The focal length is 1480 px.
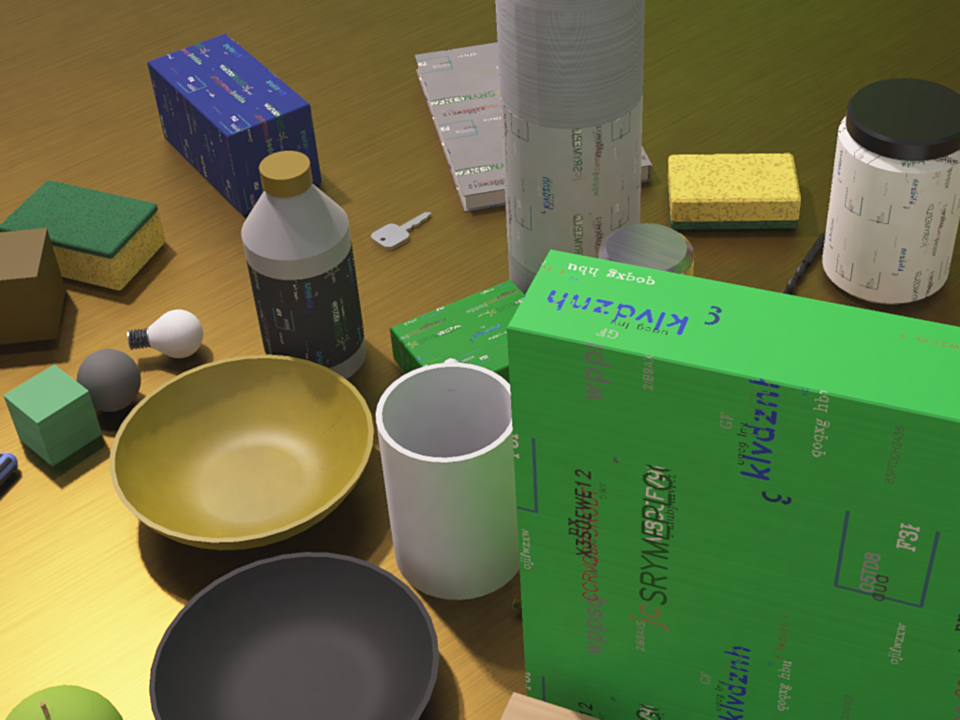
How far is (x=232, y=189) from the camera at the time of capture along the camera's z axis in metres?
1.094

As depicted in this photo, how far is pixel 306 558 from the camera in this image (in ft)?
2.664

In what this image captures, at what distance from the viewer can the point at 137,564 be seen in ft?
2.794

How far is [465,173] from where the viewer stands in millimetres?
1101

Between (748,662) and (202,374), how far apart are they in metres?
0.404

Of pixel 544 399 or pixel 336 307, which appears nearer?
pixel 544 399

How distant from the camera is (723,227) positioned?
1056 millimetres

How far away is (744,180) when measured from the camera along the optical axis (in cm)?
105.6

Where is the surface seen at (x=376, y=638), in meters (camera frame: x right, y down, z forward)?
(-0.055, 0.149, 0.794)

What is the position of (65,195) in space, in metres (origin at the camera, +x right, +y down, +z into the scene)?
(-0.300, -0.119, 1.073)

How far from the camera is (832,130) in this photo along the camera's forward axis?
1.144 metres

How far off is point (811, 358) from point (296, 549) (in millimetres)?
386

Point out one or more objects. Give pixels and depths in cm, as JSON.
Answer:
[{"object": "box", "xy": [230, 116], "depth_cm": 107.4}, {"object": "bowl", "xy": [242, 451], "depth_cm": 91.0}]

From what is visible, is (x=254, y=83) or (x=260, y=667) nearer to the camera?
(x=260, y=667)

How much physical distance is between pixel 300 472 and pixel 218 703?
0.168 meters

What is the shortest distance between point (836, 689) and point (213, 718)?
1.034 ft

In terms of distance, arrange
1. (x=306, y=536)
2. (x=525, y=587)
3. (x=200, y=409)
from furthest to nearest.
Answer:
(x=200, y=409) → (x=306, y=536) → (x=525, y=587)

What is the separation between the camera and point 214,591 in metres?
0.799
